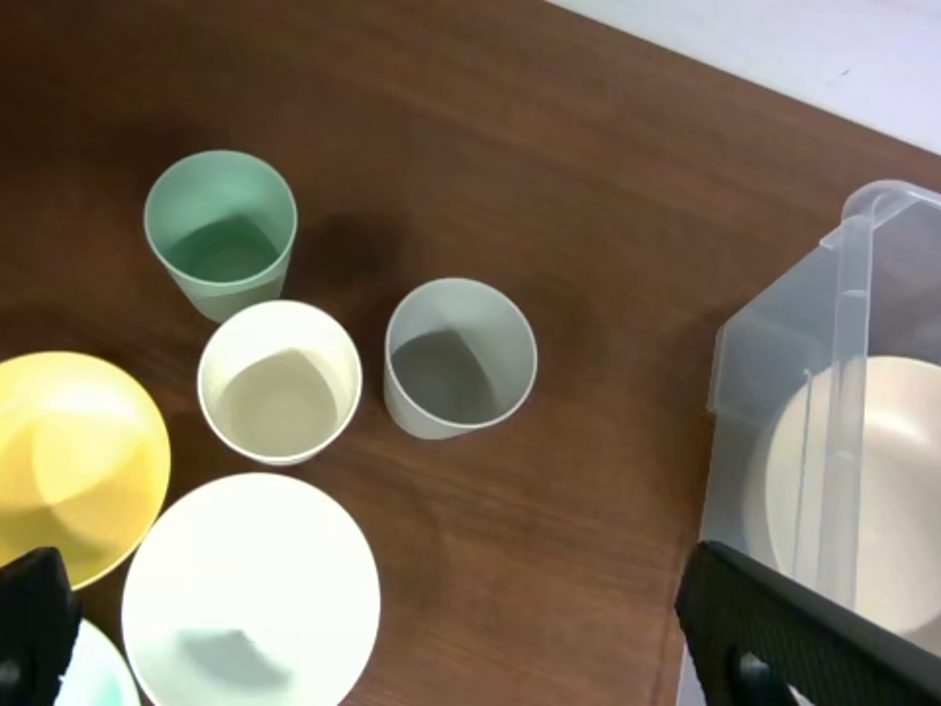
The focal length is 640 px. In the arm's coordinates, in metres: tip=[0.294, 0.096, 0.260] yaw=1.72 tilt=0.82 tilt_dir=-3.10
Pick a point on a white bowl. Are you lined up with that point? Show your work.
White bowl: at (249, 605)
Going straight down, the gripper lands at: (322, 589)
Error right in the picture ≈ -0.038 m
Error up in the picture ≈ -0.008 m
Picture right, in the arm's axes = (cos(yaw), sin(yaw)) = (cos(1.72), sin(1.72)) = (-0.149, 0.989)
Picture up, in the arm's axes = (-sin(yaw), cos(yaw)) = (-0.989, -0.149)
Move = error right · picture right + error up · picture up = -0.038 · (-0.149, 0.989) + (-0.008) · (-0.989, -0.149) = (0.014, -0.036) m
New position = tip + move = (0.294, 0.096) + (0.014, -0.036) = (0.308, 0.060) m
Distance to move = √(0.014² + (-0.036)²) = 0.039 m
Lined up (within 0.02 m)? 0.039 ≥ 0.02, so no
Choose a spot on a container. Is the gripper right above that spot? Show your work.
Container: at (898, 287)
Going straight down, the gripper lands at: (322, 589)
Error right in the picture ≈ 0.318 m
Error up in the picture ≈ 0.163 m
Picture right, in the arm's axes = (cos(yaw), sin(yaw)) = (cos(1.72), sin(1.72)) = (-0.149, 0.989)
Picture up, in the arm's axes = (-sin(yaw), cos(yaw)) = (-0.989, -0.149)
Move = error right · picture right + error up · picture up = 0.318 · (-0.149, 0.989) + 0.163 · (-0.989, -0.149) = (-0.209, 0.290) m
New position = tip + move = (0.294, 0.096) + (-0.209, 0.290) = (0.085, 0.386) m
Distance to move = √((-0.209)² + 0.290²) = 0.357 m
Lined up (within 0.02 m)? 0.357 ≥ 0.02, so no
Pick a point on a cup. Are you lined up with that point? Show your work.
Cup: at (463, 353)
Going straight down, the gripper lands at: (322, 589)
Error right in the picture ≈ 0.079 m
Error up in the picture ≈ 0.135 m
Picture right, in the arm's axes = (cos(yaw), sin(yaw)) = (cos(1.72), sin(1.72)) = (-0.149, 0.989)
Picture up, in the arm's axes = (-sin(yaw), cos(yaw)) = (-0.989, -0.149)
Move = error right · picture right + error up · picture up = 0.079 · (-0.149, 0.989) + 0.135 · (-0.989, -0.149) = (-0.145, 0.058) m
New position = tip + move = (0.294, 0.096) + (-0.145, 0.058) = (0.149, 0.154) m
Distance to move = √((-0.145)² + 0.058²) = 0.156 m
Lined up (within 0.02 m)? 0.156 ≥ 0.02, so no
